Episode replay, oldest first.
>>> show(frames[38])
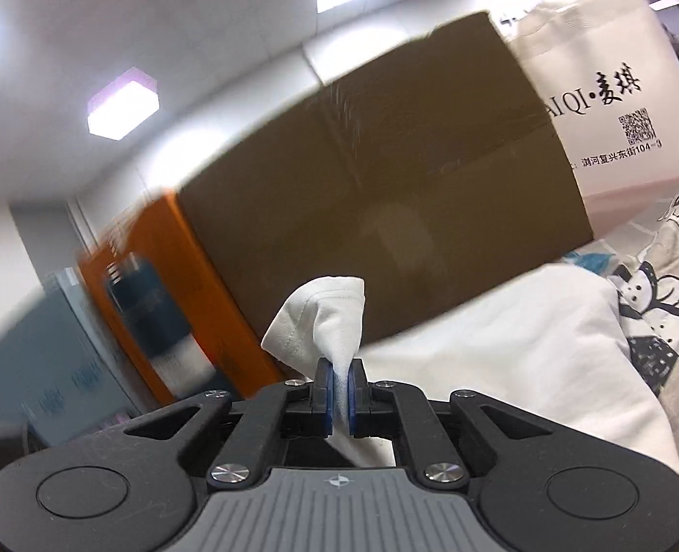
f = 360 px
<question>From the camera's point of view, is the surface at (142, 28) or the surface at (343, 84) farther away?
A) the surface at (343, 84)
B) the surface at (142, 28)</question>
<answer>B)</answer>
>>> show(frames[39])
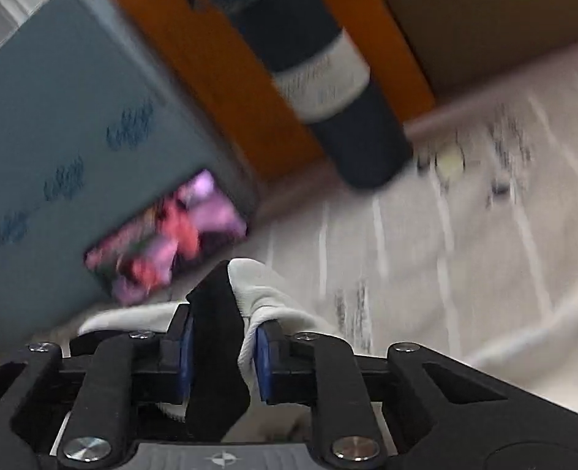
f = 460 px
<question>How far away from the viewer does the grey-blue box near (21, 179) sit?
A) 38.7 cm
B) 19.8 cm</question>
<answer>A)</answer>
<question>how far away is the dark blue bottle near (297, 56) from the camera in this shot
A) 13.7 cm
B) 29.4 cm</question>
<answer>B)</answer>
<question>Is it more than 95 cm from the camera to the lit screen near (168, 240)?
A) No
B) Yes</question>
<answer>A)</answer>
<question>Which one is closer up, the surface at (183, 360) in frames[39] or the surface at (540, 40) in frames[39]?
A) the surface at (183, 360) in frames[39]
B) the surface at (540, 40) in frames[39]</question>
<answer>A)</answer>
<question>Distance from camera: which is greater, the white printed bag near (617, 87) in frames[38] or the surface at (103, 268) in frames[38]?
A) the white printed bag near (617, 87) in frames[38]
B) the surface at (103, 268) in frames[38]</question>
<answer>B)</answer>
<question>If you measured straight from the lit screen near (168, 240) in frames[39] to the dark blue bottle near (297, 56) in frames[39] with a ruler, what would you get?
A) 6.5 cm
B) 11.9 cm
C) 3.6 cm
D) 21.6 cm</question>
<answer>D)</answer>
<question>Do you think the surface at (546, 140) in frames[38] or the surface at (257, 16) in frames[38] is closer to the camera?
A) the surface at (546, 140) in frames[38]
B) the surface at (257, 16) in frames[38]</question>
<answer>A)</answer>
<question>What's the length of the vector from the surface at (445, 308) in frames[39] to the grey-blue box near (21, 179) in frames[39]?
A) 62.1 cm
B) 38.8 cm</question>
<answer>B)</answer>
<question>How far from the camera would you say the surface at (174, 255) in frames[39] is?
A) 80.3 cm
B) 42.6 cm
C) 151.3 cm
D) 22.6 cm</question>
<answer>B)</answer>
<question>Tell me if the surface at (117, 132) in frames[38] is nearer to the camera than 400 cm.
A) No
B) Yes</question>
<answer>B)</answer>
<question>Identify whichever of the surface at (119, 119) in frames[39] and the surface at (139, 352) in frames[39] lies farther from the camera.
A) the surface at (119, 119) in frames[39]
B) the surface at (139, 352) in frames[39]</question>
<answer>A)</answer>
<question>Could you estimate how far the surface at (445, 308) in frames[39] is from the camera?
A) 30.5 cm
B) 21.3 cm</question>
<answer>B)</answer>
